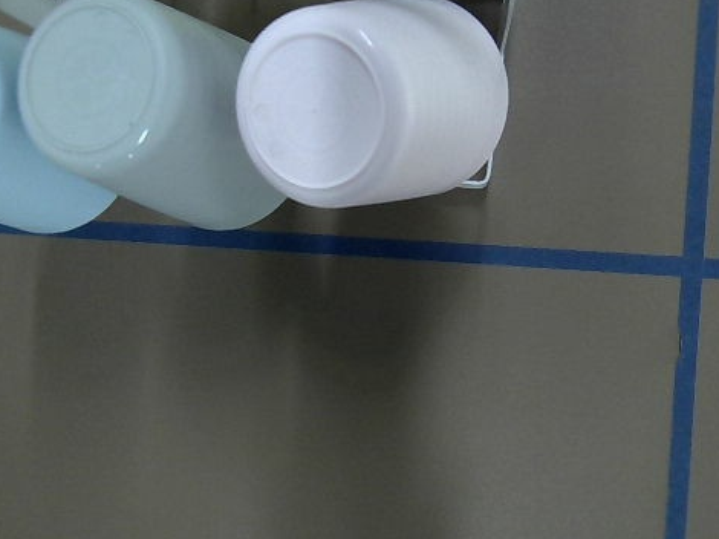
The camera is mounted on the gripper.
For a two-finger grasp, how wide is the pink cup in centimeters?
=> about 5.9 cm
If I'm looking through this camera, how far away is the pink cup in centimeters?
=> about 19.6 cm
